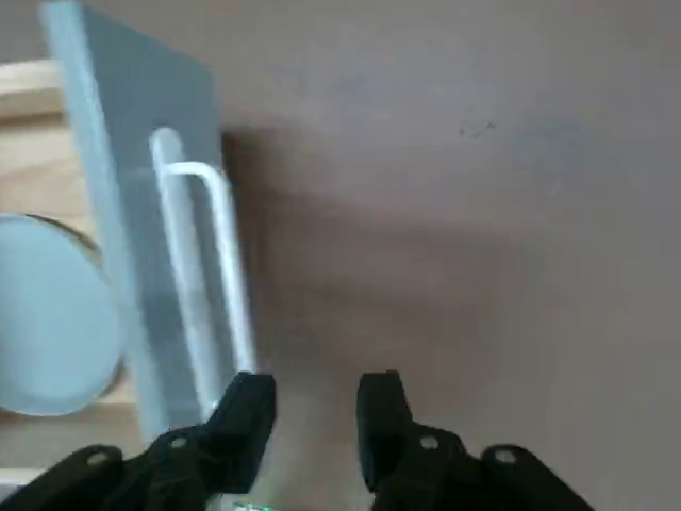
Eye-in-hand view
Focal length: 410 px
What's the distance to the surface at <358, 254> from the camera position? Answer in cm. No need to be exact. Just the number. 51
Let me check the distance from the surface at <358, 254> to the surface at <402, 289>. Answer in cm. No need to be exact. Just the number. 7
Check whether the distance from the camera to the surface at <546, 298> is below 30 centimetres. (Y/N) N.
